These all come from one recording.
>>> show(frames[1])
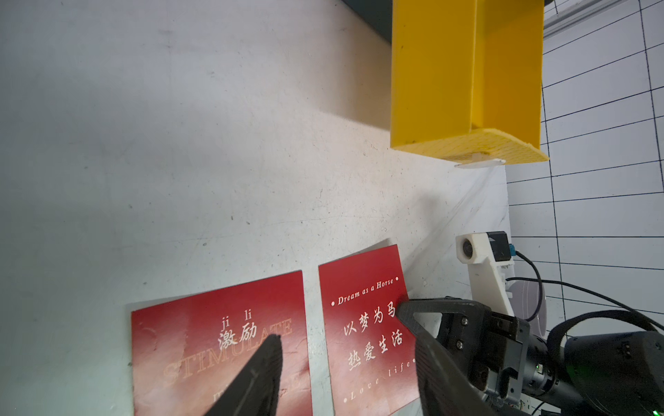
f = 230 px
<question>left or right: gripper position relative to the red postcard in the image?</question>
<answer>Right</answer>
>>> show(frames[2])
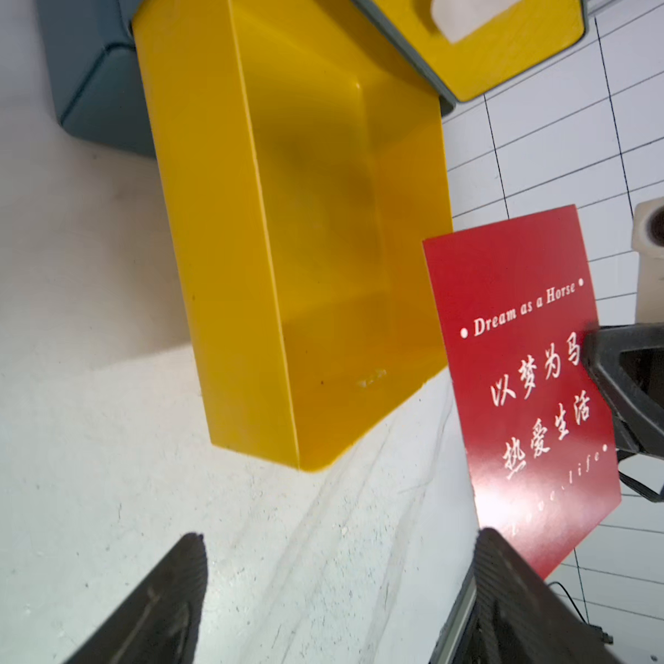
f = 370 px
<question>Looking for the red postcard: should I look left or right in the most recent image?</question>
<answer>Right</answer>
